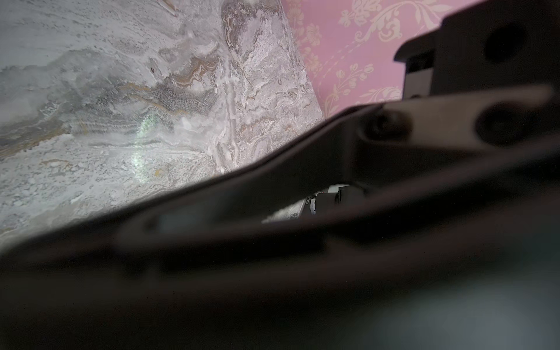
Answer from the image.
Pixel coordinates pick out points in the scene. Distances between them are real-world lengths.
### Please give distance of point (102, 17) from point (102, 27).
0.4 in

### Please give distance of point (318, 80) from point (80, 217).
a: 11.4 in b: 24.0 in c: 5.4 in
b

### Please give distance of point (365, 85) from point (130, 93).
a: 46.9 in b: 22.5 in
b

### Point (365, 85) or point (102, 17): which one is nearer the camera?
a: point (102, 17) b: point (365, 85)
a

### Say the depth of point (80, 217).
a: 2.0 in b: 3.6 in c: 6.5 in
c

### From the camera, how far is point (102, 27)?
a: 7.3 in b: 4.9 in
a

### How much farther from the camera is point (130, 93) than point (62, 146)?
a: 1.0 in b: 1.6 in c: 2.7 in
b

